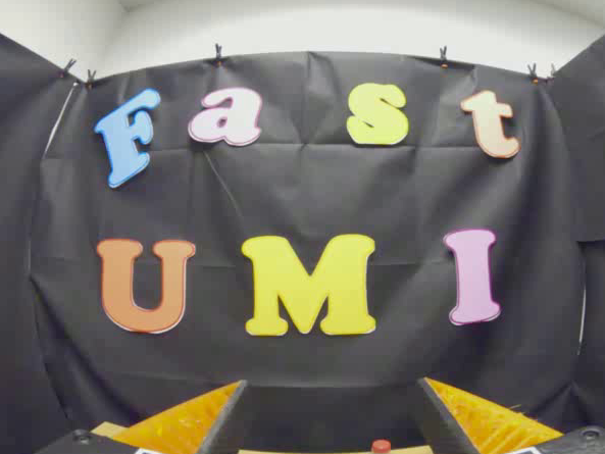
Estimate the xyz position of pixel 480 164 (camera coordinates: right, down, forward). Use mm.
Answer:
(550, -230, 906)

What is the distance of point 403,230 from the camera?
0.86m

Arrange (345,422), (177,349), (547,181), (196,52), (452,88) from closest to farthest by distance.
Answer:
(345,422), (177,349), (547,181), (452,88), (196,52)

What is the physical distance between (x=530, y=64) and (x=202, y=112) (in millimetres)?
1382

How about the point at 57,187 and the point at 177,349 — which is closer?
the point at 177,349

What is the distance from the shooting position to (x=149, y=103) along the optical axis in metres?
0.98

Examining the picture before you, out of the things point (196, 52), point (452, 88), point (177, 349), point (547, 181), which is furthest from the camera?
point (196, 52)

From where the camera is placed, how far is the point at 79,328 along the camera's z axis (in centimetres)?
81.3

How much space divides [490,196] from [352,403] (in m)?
0.80

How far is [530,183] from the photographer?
0.88 metres

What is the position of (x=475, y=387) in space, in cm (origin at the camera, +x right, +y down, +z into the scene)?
(48.6, 52.8, 73.6)

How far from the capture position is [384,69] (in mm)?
989

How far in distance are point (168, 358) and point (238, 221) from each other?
0.49 m

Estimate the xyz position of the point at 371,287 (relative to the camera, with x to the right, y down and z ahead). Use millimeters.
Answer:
(178, 179, 826)

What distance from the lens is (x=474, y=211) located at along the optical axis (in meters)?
0.87

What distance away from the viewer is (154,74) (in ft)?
3.29

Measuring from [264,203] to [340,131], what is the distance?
0.34 m

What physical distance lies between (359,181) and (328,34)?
74.0 cm

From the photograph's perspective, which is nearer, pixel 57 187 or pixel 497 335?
pixel 497 335

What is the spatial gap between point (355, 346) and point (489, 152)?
0.81 metres

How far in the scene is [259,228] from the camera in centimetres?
87.3

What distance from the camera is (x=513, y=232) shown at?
84.5cm

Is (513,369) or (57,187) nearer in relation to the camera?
(513,369)
